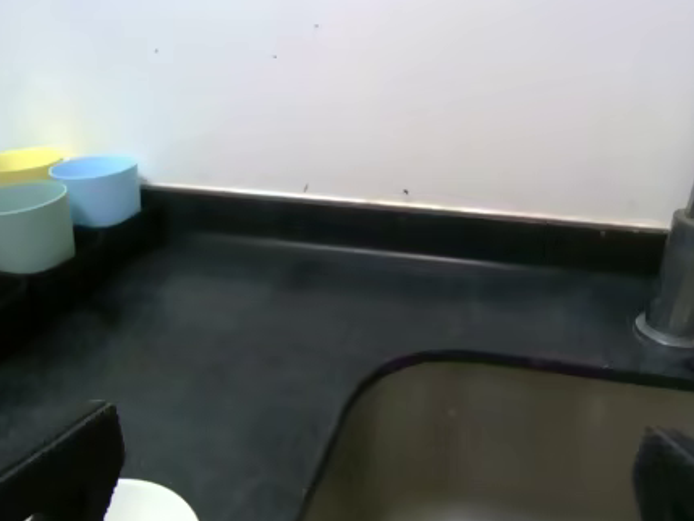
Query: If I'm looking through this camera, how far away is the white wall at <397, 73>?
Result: 0.470 m
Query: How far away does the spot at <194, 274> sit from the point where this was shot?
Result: 0.494 m
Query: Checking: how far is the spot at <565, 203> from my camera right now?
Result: 0.478 m
